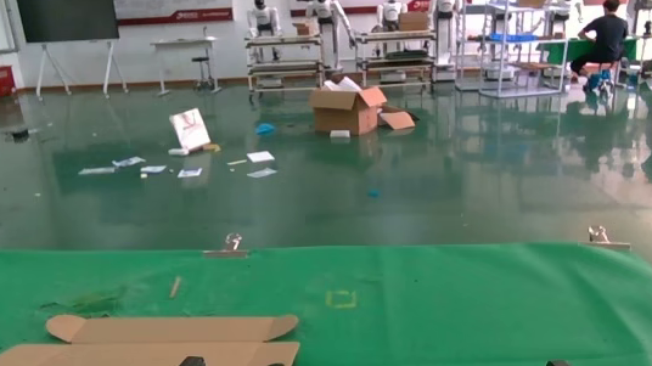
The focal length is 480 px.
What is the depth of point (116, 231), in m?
2.72
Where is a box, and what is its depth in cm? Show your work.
Pixel: (339, 110)
Endpoints: (314, 112), (376, 110)
Span in pixels = sqrt((376 - 314)^2 + (112 - 110)^2) = 62 px
True span: about 57.4 cm
Distance from the camera = focal length * true span / span in pixels = 480 * 57.4 / 62 = 444.4 cm
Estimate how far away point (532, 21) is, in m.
6.38
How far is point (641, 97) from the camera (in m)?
5.84
